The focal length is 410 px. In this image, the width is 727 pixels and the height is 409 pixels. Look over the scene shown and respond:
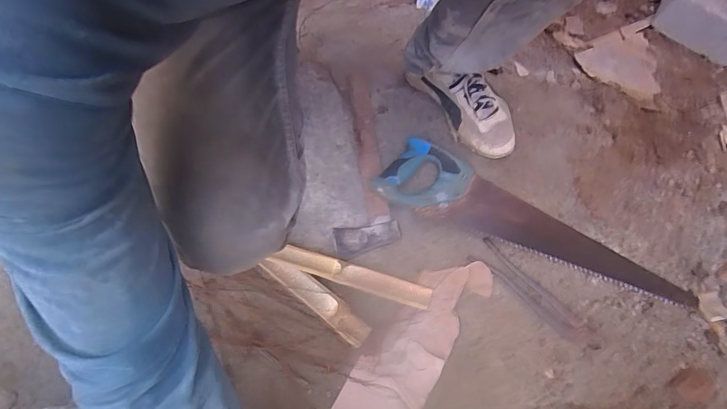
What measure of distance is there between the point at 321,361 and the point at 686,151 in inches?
30.27

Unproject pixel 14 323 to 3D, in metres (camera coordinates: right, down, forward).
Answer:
(-0.526, 0.180, 0.625)

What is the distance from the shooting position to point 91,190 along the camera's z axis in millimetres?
210

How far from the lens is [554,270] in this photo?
623 millimetres

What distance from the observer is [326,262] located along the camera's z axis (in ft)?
2.04

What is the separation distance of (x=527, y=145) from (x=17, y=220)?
2.312ft

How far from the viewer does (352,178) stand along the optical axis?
68.6cm

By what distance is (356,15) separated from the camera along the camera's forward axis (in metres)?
0.95

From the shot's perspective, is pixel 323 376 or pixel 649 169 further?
pixel 649 169

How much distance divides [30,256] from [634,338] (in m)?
0.70

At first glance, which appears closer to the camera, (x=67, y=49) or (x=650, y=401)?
(x=67, y=49)

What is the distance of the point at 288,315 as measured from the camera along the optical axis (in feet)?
2.03

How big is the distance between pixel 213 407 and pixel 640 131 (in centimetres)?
83.7

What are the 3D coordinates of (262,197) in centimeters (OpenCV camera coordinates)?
(-8.5, -0.6, 34.7)

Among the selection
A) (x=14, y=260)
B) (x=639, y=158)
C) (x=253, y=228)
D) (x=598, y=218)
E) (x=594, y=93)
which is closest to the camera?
(x=14, y=260)

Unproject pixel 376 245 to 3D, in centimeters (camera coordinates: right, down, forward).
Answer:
(2.0, 6.3, 63.1)

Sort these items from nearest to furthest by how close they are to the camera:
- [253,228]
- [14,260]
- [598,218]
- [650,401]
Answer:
[14,260], [253,228], [650,401], [598,218]

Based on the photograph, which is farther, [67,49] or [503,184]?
[503,184]

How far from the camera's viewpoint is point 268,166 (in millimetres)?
362

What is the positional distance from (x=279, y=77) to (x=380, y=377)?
1.379ft

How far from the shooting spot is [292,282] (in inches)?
24.12

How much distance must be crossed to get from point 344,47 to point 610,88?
1.840 feet

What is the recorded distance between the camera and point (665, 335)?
598 mm
